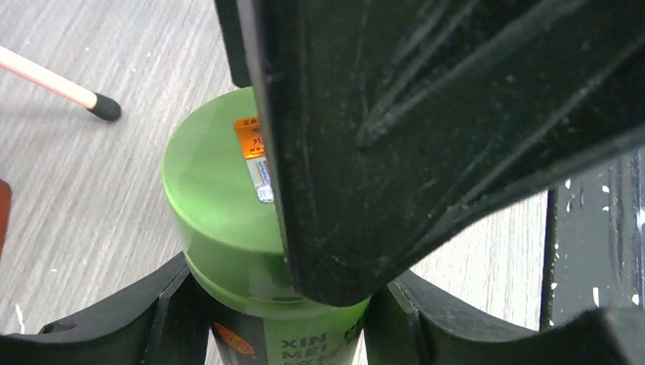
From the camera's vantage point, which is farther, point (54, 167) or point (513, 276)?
point (54, 167)

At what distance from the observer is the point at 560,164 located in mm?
53

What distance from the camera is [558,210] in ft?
1.129

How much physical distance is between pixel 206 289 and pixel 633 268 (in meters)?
0.348

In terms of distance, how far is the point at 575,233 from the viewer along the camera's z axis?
0.337 meters

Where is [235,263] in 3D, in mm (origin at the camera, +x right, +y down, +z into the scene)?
(-17, 15, 80)

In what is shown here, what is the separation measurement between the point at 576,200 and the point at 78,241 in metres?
0.401

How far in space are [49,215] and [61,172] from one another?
0.129 feet

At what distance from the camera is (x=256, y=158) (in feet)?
0.282

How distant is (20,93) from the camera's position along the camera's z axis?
14.99 inches

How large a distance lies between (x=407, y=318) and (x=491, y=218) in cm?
28.0

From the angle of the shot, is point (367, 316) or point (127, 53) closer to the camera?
point (367, 316)

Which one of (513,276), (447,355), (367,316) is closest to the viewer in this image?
(447,355)

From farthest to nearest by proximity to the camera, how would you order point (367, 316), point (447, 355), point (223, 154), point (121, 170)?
point (121, 170), point (367, 316), point (223, 154), point (447, 355)

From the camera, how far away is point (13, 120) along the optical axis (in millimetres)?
369

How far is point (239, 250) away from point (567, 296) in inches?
12.47

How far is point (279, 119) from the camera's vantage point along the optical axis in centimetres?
4.3

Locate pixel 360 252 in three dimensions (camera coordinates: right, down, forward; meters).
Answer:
(0.005, 0.010, 0.062)

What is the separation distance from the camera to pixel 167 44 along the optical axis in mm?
405

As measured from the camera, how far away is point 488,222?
0.340 meters

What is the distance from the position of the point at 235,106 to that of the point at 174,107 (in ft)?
1.000

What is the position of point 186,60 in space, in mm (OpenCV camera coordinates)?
(-130, -116, 398)

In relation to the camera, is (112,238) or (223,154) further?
(112,238)
